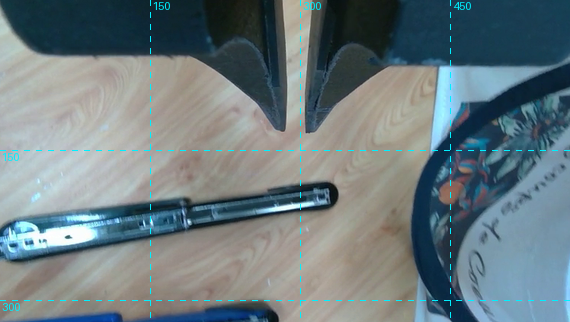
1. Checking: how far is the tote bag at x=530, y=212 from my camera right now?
19.2 centimetres
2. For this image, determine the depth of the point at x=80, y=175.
28.9 centimetres
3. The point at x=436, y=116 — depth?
38.0 centimetres
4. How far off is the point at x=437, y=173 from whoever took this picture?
24.3 centimetres
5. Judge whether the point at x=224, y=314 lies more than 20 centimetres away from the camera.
yes
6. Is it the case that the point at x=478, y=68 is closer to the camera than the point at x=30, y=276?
no
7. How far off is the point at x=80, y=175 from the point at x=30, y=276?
9.2 centimetres
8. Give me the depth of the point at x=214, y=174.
31.8 centimetres
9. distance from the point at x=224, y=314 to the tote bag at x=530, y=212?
25.3 centimetres
